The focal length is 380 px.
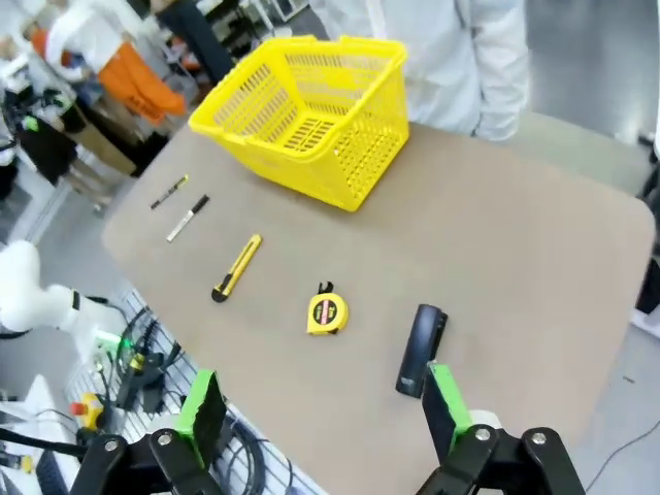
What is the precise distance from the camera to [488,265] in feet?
1.645

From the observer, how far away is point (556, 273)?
17.24 inches

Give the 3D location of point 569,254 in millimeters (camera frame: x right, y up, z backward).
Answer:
(339, 7, -435)

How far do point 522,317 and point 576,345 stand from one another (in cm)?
8.6

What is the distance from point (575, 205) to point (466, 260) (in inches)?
7.37

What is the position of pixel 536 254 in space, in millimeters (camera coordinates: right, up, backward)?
(300, 7, -464)

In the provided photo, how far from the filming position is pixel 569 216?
454 mm

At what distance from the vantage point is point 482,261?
0.509m

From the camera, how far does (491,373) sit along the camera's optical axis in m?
0.437

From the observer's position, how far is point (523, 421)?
1.263 feet

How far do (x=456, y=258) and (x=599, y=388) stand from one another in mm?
280

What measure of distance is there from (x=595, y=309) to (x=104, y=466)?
512 mm

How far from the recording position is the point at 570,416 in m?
0.354

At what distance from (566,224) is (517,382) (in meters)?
0.231

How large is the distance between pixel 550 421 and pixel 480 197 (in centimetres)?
34.7

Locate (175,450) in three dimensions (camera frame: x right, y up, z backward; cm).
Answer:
(-3.9, -5.2, -8.8)

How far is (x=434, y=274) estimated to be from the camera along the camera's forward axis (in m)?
0.543

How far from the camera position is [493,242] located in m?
0.510
